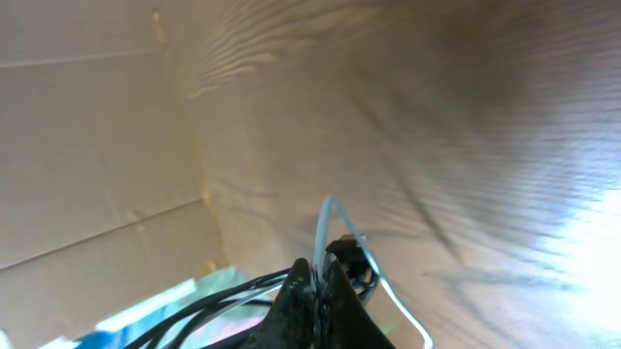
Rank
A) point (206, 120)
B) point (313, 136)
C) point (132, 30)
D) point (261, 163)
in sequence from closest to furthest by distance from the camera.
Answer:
point (313, 136)
point (261, 163)
point (206, 120)
point (132, 30)

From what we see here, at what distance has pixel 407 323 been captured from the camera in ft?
1.042

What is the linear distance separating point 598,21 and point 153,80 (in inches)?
31.63

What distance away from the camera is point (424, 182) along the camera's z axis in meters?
0.246

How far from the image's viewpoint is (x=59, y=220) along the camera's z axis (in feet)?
2.219

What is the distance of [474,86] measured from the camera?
192mm

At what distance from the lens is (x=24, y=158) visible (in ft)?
2.079

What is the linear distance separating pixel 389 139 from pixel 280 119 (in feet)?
0.579

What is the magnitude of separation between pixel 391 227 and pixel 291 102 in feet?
0.595

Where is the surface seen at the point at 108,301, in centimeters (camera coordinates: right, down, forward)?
(-47.7, 30.6, 74.6)

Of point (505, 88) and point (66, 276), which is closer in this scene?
point (505, 88)

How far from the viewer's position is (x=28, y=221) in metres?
0.647

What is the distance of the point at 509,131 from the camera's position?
0.600ft

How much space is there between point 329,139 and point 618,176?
22.2 cm

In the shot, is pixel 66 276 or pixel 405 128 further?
pixel 66 276

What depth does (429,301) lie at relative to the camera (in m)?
0.282

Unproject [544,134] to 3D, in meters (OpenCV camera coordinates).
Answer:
(0.129, -0.021, 0.169)

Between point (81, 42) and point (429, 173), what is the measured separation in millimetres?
770

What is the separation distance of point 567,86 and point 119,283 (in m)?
0.893

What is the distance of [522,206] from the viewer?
0.190 m

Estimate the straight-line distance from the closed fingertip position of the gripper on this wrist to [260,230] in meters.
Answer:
0.508

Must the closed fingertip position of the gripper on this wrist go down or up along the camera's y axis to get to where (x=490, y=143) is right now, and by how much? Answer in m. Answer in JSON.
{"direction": "up", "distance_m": 0.053}

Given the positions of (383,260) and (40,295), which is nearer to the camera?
(383,260)

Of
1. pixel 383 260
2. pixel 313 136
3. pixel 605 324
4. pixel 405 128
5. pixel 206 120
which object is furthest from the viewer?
pixel 206 120

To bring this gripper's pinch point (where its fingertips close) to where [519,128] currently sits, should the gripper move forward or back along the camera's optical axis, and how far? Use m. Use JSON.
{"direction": "forward", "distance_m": 0.084}

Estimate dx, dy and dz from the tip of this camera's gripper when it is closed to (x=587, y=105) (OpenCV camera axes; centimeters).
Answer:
(13.6, -6.8, 5.6)

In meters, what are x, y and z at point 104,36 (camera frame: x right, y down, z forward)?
(-0.448, -0.302, 0.688)
